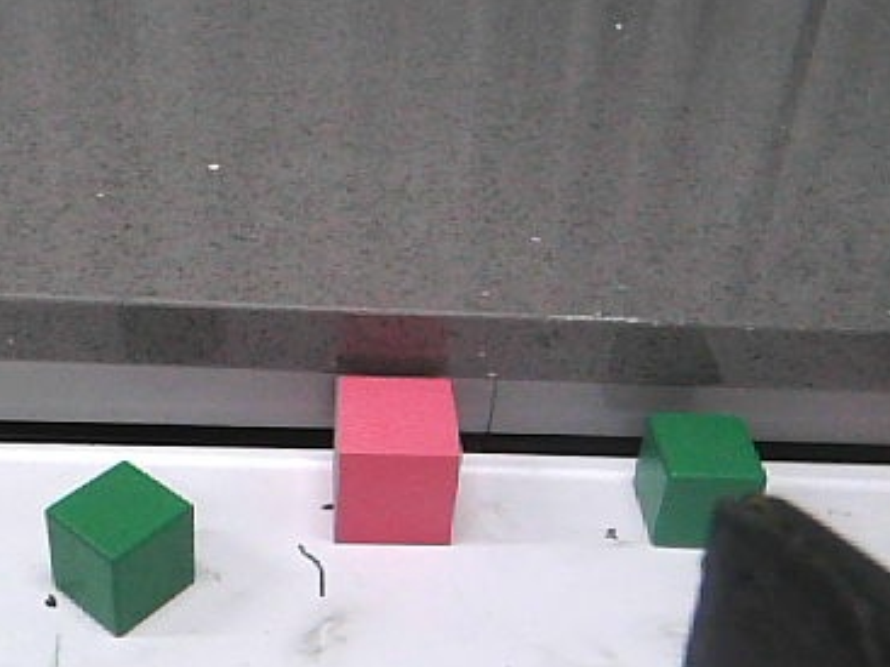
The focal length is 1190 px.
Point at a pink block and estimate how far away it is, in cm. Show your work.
Position in the image: (398, 425)
Endpoints: (397, 379), (397, 542)
Size in the image = 542 - 379 = 163 px
Real size ≈ 8.1 cm
Depth = focal length · real size / size in the image = 1190 · 8.1 / 163 = 59.1 cm
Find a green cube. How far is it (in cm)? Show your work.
Position in the image: (122, 532)
Endpoints: (62, 588), (182, 498)
Size in the image = √((182 - 62)² + (588 - 498)²) = 150 px
Real size ≈ 7.0 cm
Depth = focal length · real size / size in the image = 1190 · 7.0 / 150 = 55.5 cm
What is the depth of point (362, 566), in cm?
58.5
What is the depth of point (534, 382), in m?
0.63
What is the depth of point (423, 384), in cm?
61.0
